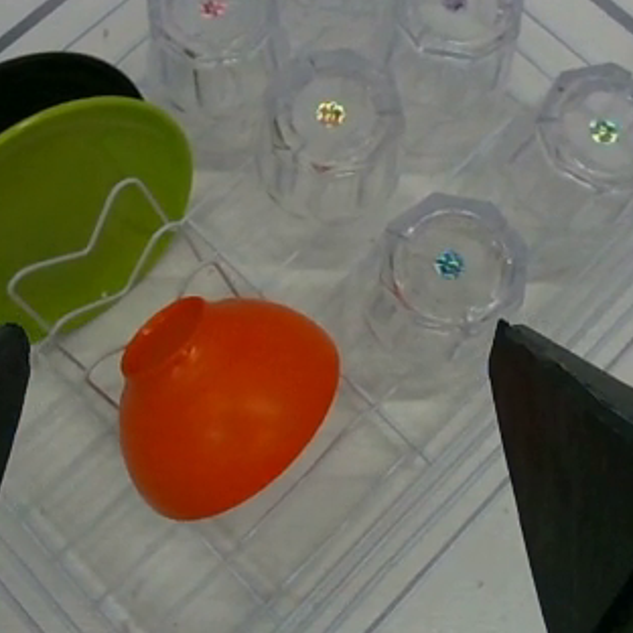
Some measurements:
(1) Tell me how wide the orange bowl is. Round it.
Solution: 9 centimetres
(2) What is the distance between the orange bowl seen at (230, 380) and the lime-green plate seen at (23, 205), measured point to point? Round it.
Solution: 12 centimetres
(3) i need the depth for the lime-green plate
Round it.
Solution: 36 centimetres
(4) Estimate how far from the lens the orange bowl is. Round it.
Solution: 33 centimetres
